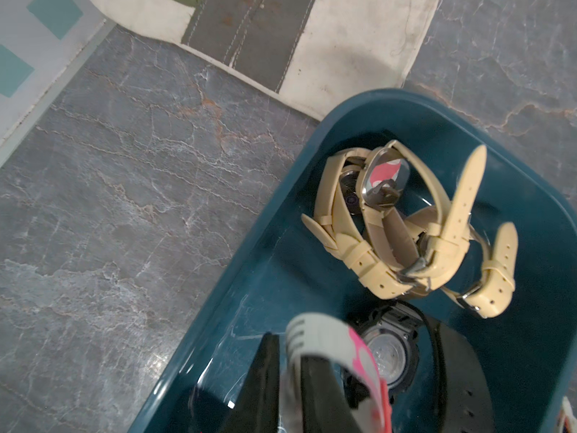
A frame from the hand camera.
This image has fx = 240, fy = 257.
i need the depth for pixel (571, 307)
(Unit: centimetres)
I'd say 12.7 cm.

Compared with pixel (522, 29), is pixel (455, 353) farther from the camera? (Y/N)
N

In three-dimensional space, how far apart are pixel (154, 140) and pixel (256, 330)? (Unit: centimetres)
About 14.3 cm apart.

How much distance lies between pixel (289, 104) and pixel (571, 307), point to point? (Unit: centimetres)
Close to 19.6 cm.

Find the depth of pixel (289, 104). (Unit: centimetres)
Close to 17.8 cm.

